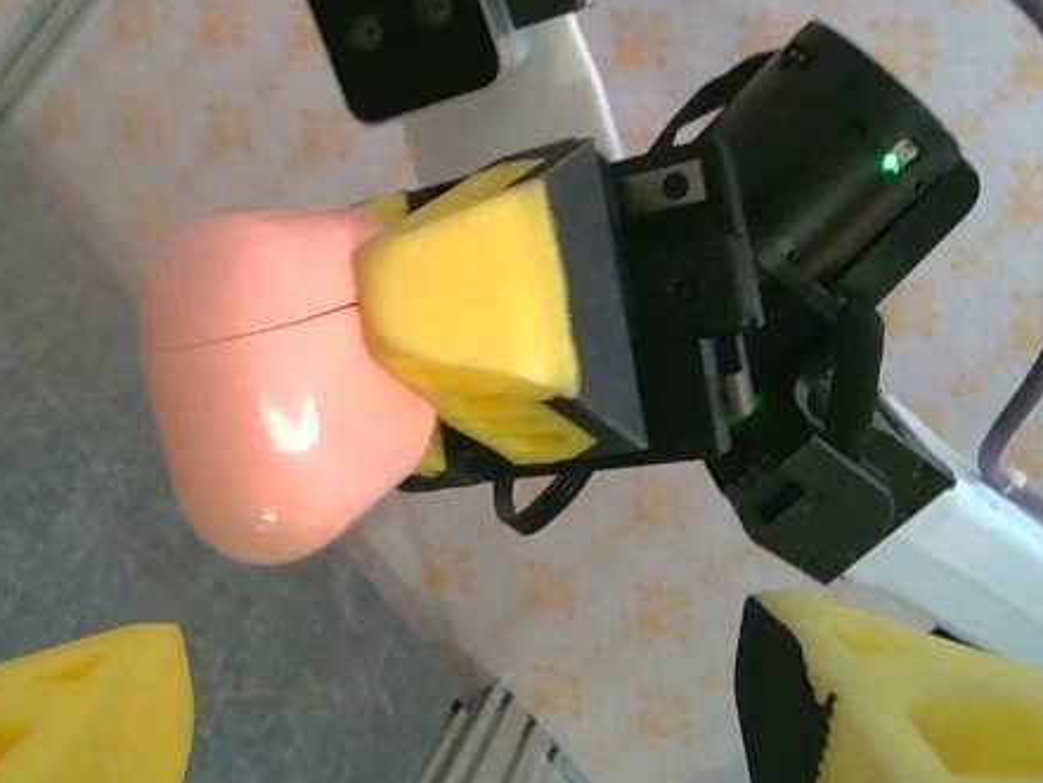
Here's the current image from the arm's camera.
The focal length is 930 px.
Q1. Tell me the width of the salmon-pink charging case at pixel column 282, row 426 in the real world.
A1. 29 millimeters

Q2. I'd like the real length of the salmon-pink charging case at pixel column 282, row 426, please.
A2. 42 millimeters

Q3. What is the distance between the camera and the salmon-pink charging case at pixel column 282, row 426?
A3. 110 millimeters

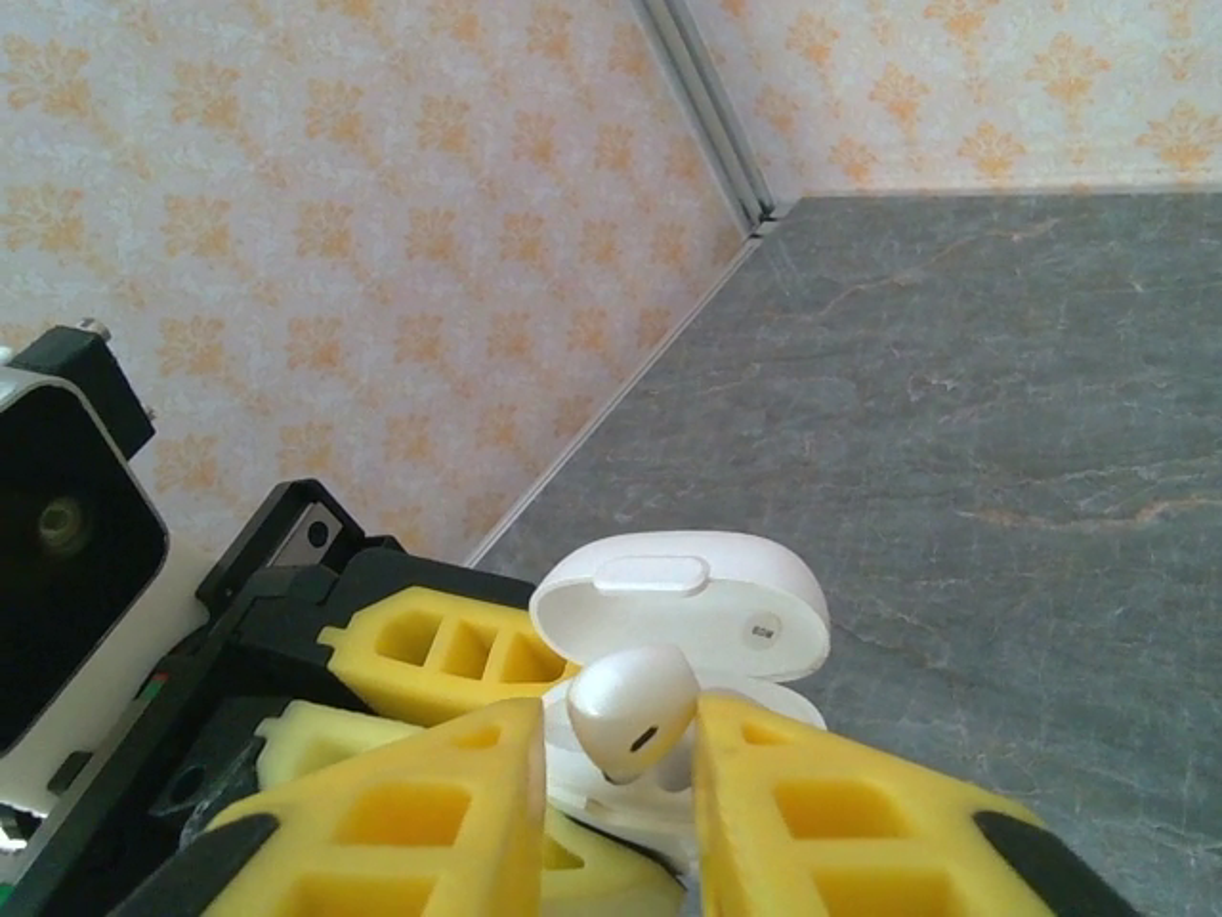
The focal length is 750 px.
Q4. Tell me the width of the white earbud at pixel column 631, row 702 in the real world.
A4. 17 millimeters

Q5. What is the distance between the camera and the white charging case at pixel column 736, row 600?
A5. 101 millimeters

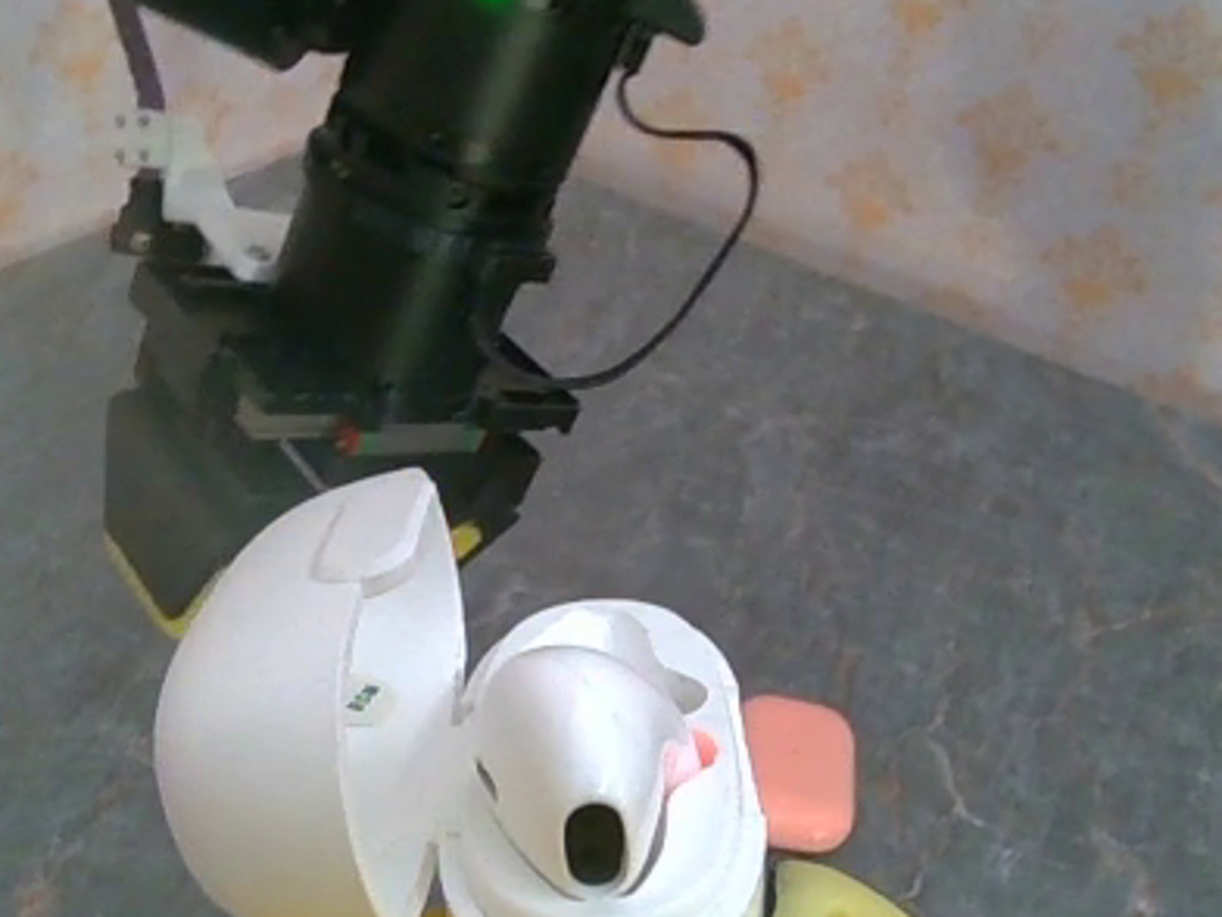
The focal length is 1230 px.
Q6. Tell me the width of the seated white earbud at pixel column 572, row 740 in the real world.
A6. 13 millimeters

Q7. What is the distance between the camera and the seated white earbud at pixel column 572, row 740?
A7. 69 millimeters

